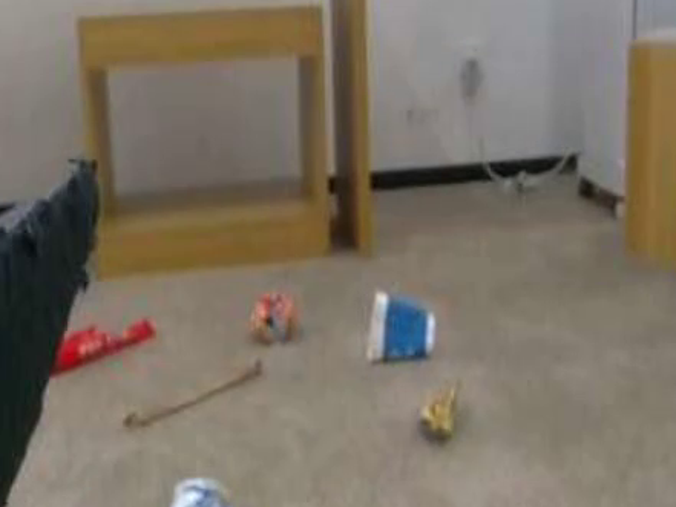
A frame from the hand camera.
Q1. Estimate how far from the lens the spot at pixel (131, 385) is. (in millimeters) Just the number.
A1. 1290

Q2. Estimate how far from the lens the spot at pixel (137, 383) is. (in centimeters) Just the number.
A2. 130.1

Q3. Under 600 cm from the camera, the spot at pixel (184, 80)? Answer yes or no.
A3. yes

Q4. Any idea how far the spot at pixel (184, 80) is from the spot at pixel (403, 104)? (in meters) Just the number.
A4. 0.732

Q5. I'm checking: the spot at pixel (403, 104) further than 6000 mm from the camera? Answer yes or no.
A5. no

